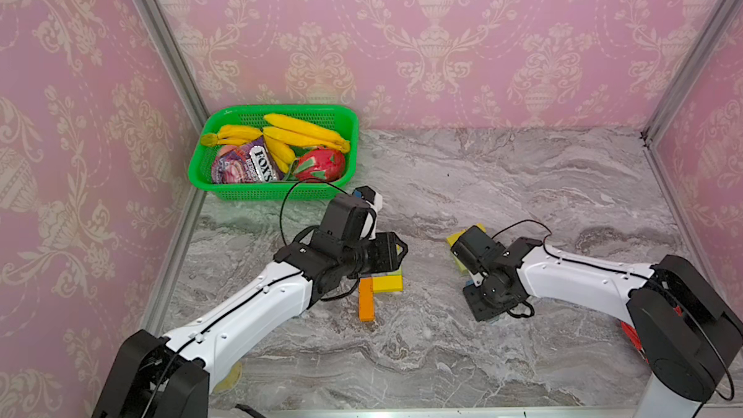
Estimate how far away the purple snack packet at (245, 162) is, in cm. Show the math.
Real size ≈ 13.9 cm
Edge pixels: (214, 166), (276, 157)
Size in the image = √((276 - 214)² + (166 - 157)²) = 63 px
Focal length ≈ 460 px
Depth = focal length · real size / size in the image = 460 · 13.9 / 63 = 101.5 cm
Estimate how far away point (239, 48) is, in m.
1.06
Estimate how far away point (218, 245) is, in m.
1.02
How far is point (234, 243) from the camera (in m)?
1.03
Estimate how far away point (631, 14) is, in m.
0.99
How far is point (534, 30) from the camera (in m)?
1.01
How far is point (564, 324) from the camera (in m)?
0.91
